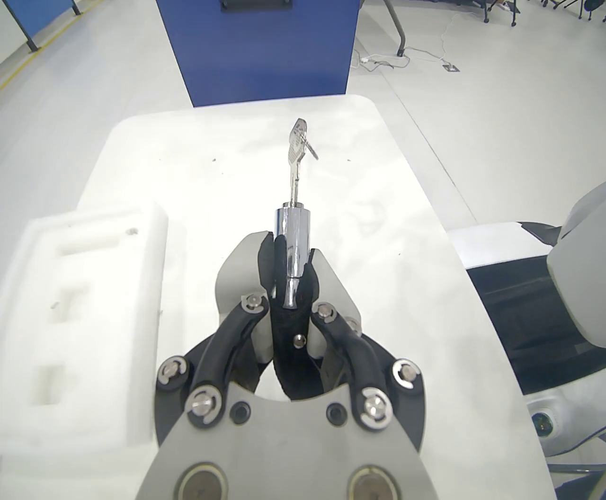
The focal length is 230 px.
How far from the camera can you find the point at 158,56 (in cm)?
200.2

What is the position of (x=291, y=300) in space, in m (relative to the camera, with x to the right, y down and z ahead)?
(0.001, 0.021, 0.105)

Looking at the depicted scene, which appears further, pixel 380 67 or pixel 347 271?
pixel 380 67

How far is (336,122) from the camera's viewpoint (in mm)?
475

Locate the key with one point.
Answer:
(296, 156)

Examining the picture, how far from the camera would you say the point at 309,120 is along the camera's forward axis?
1.581 ft

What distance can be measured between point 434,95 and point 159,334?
2.30 metres

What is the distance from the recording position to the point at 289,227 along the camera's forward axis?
11.4cm

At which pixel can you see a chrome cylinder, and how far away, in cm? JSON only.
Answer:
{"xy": [294, 246], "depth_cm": 11.1}

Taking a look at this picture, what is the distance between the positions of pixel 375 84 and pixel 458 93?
66.3 centimetres

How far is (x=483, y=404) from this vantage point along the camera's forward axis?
0.22 meters

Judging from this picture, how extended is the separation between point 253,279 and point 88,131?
2166 millimetres

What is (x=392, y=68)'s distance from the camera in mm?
1848

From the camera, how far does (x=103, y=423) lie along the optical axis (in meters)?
0.20

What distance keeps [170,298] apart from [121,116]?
1.96 m

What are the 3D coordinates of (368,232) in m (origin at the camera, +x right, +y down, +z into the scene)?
(0.118, -0.033, 0.339)

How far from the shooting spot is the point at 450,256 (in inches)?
12.33

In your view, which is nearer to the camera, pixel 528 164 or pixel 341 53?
pixel 341 53

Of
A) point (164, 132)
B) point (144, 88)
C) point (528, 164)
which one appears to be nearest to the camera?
point (164, 132)
